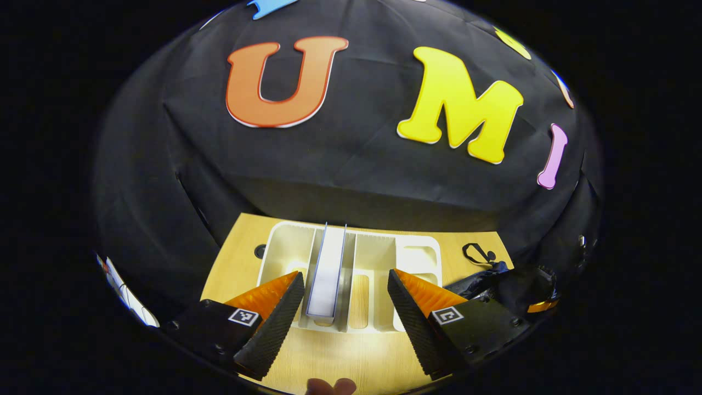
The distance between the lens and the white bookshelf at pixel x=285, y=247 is thirty-five centimetres.
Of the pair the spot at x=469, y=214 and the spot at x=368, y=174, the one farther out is the spot at x=469, y=214.
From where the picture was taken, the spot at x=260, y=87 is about twenty-eight centimetres away.
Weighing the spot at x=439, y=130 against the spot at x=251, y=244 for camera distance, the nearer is the spot at x=439, y=130.
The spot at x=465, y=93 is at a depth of twenty-seven centimetres.
